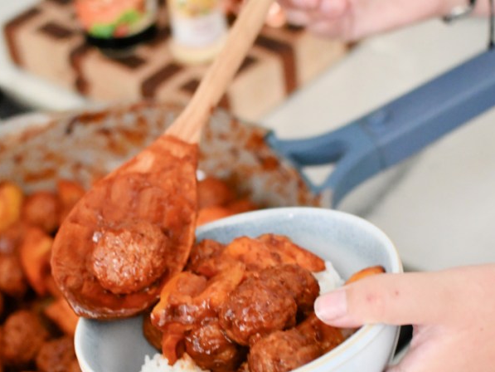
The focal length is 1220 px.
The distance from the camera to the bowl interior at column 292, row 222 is 58.2 cm.
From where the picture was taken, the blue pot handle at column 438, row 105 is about 68.5 cm away.
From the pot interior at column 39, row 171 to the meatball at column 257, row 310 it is 30.4 cm.
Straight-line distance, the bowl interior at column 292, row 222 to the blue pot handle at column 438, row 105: 15.0 cm.
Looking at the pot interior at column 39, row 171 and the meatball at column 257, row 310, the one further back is the pot interior.
